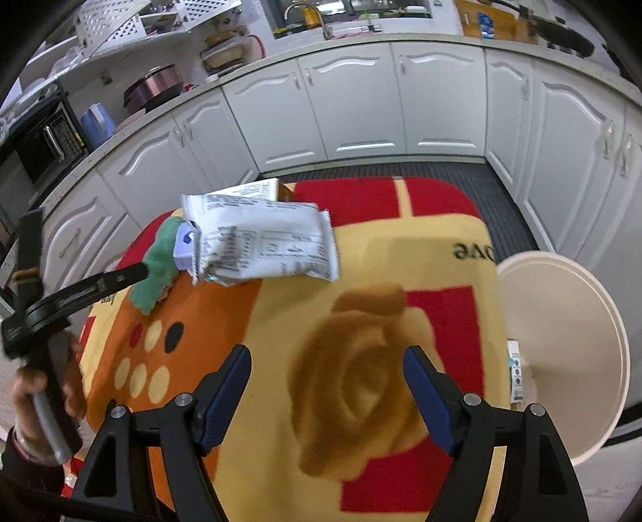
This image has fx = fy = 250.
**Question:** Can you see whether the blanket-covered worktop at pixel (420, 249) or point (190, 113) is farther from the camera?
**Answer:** point (190, 113)

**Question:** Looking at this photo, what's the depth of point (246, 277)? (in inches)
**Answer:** approx. 7.0 in

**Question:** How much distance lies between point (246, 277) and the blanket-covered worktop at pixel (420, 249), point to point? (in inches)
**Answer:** approx. 5.7 in

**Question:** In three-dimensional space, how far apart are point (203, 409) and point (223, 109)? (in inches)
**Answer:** approx. 58.1 in

